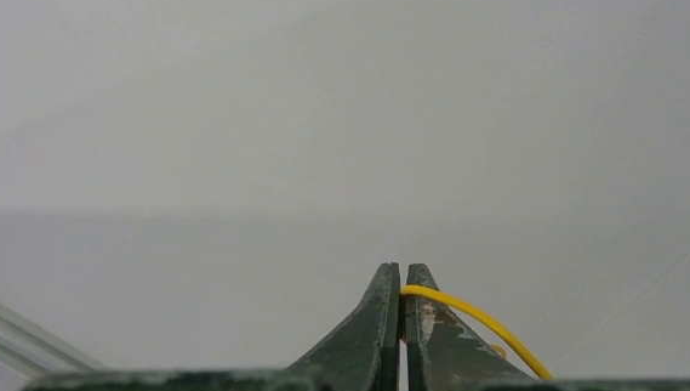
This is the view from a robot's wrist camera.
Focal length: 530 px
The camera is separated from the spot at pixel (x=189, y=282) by 54 cm.
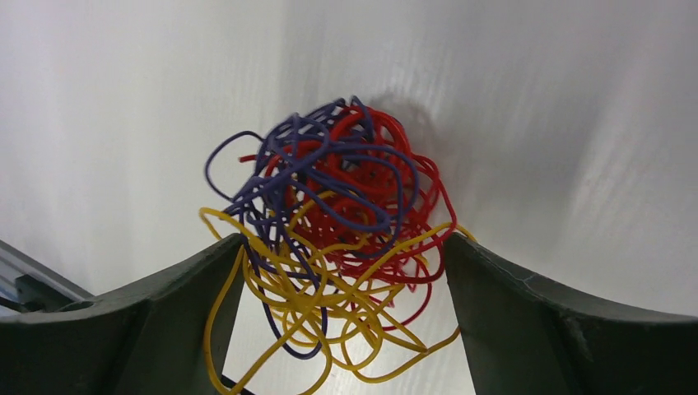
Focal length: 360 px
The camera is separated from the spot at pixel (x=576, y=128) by 14 cm.
